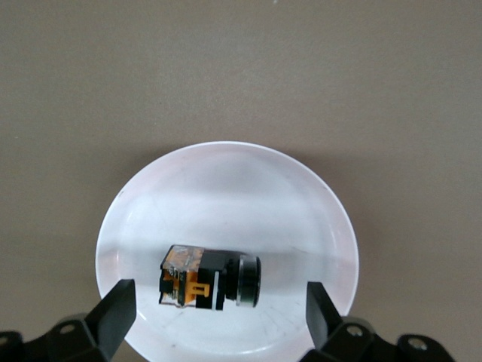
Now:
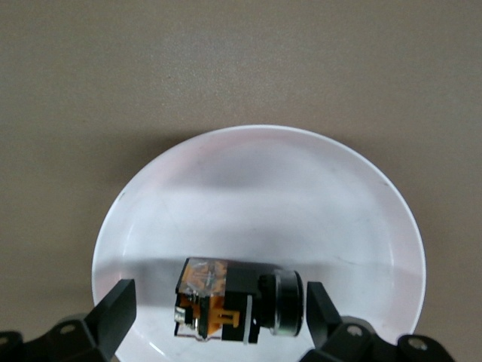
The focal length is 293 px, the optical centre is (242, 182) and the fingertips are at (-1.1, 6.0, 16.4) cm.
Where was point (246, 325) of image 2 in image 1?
[214, 295]
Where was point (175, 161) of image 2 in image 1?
[164, 168]
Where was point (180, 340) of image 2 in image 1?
[163, 307]
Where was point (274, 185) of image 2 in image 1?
[242, 189]
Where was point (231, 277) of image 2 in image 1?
[204, 258]
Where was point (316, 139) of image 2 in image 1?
[273, 153]
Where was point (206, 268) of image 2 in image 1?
[186, 253]
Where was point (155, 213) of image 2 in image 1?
[147, 209]
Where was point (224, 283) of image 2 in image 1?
[198, 263]
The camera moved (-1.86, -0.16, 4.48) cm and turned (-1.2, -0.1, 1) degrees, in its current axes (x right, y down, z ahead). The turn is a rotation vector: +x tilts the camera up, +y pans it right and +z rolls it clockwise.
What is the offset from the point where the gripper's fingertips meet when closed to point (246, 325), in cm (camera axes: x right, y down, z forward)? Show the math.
Same point in image 1: (214, 295)
Lens distortion: small
With the camera's turn undone = (214, 295) rotated by (1.2, 0.1, -1) degrees = (217, 288)
Parallax in y = 288 - 325 = -37 px
Pixels from centre = 288 - 182 = 106 px
Depth = (focal length * move down - pixels from centre * move ahead) / parallax = (293 * (-0.16) - 106 * 4.48) / (-37) = (-46.88 - 474.88) / (-37) = -521.76 / (-37) = 14.1 cm
Right of the camera = (x - centre x) * depth / focal length = (246 - 242) * 14.1 / 293 = 0.2 cm
Down from the camera = (y - centre y) * depth / focal length = (325 - 182) * 14.1 / 293 = 6.9 cm
Offset = (right, down, depth) - fingertips = (0.2, 6.9, 14.1) - (-1.1, 6.0, 16.4) = (1.3, 0.9, -2.3) cm
Between the fingers? yes
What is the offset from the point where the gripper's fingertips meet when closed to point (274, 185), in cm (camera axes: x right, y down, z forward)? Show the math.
Same point in image 1: (242, 189)
Lens distortion: small
With the camera's turn undone = (242, 189) rotated by (1.2, 0.1, -1) degrees = (243, 183)
Parallax in x = 243 - 274 = -31 px
Pixels from centre = 243 - 242 = 1 px
Depth = (focal length * move right - pixels from centre * move ahead) / parallax = (293 * (-1.86) - 1 * 4.48) / (-31) = (-544.98 - 4.48) / (-31) = -549.46 / (-31) = 17.7 cm
Right of the camera = (x - centre x) * depth / focal length = (274 - 242) * 17.7 / 293 = 1.9 cm
Down from the camera = (y - centre y) * depth / focal length = (185 - 182) * 17.7 / 293 = 0.2 cm
Offset = (right, down, depth) - fingertips = (1.9, 0.2, 17.7) - (-1.1, 6.0, 16.4) = (3.0, -5.8, 1.3) cm
Between the fingers? no
